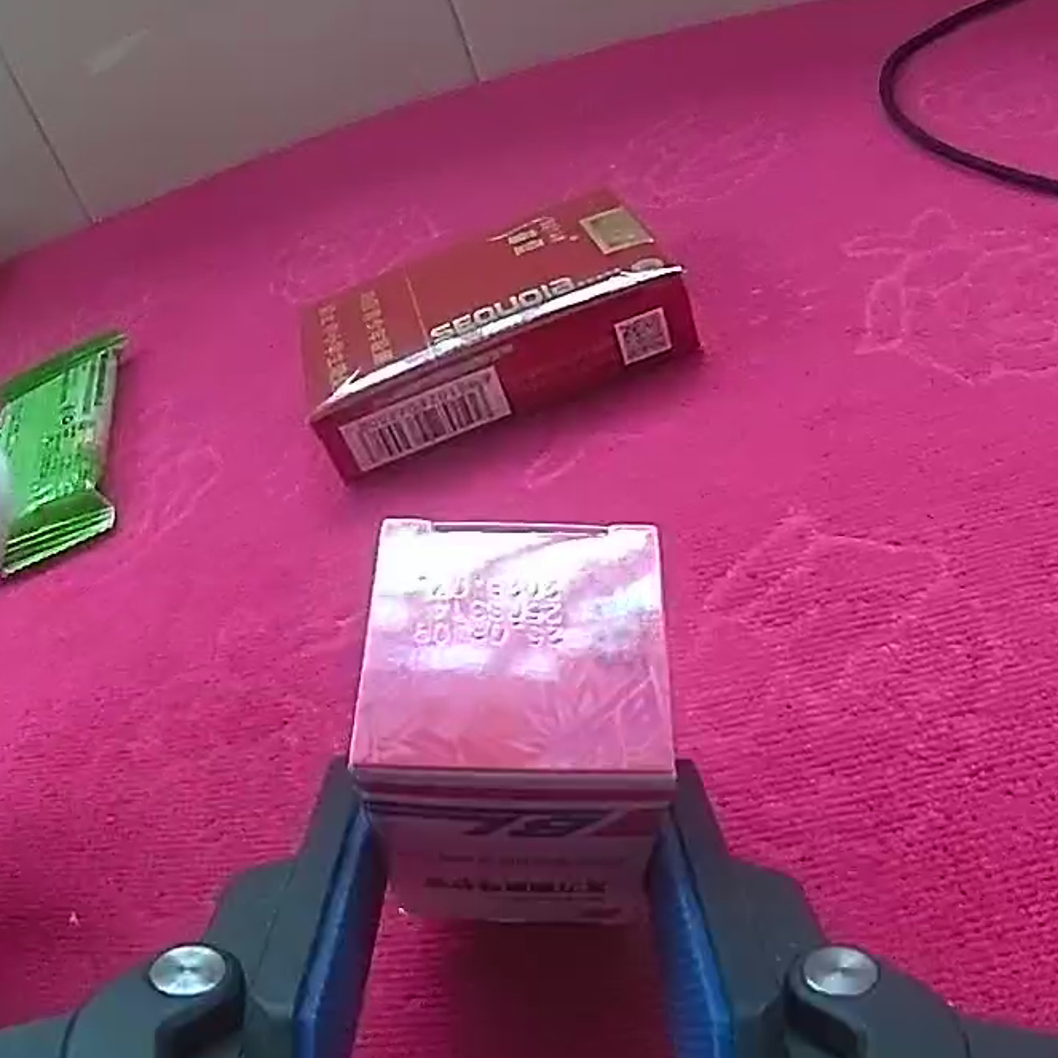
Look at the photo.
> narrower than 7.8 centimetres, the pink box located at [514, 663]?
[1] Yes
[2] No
1
